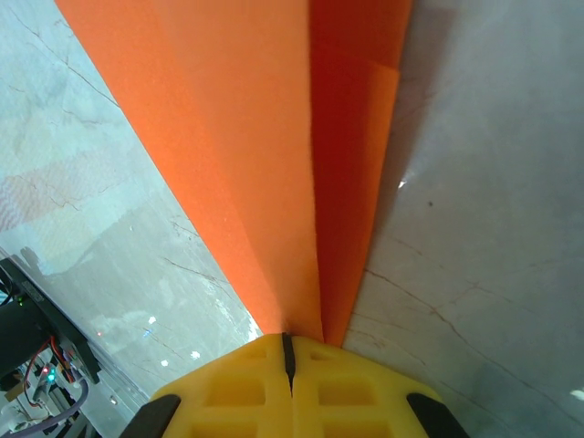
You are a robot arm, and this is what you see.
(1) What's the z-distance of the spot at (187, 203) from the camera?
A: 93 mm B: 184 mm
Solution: A: 93 mm
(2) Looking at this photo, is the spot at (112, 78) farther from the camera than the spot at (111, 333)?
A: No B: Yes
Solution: A: No
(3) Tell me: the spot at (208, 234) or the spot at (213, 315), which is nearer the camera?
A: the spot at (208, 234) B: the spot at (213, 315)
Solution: A: the spot at (208, 234)
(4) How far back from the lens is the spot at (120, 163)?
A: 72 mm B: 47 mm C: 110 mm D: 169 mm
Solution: C: 110 mm
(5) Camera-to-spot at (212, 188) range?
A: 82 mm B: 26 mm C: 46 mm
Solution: A: 82 mm
